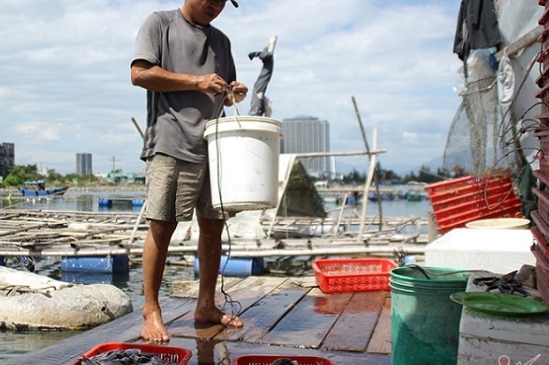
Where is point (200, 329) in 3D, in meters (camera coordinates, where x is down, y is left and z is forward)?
(0.92, 0.47, 3.28)

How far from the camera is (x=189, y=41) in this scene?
3.21m

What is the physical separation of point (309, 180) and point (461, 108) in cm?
574

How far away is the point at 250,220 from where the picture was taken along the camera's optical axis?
12.1m

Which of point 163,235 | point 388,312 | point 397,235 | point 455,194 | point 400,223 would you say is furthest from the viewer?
point 400,223

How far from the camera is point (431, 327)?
2.43 m

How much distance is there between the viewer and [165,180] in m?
3.09

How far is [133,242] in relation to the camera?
12017 mm

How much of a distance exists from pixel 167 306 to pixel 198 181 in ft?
4.30

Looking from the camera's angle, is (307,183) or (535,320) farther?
(307,183)

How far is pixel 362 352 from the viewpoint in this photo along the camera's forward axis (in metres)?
2.89

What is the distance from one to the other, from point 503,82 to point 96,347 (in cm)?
680

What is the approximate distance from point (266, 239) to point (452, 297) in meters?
9.56

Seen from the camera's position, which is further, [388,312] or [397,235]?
[397,235]

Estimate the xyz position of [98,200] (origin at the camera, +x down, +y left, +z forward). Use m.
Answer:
(1.83, 18.47, 54.05)

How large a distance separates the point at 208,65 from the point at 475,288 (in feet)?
6.56

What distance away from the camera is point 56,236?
47.0 ft

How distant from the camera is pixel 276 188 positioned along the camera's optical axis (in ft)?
10.5

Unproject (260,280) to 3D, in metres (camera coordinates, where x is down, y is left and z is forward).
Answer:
(0.98, 0.15, 5.21)

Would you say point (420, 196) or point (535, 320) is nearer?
point (535, 320)

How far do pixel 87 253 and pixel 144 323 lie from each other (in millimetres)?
8800

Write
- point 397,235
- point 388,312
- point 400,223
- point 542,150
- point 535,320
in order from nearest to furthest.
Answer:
point 535,320 → point 542,150 → point 388,312 → point 397,235 → point 400,223

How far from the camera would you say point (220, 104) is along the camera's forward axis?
3.25 metres
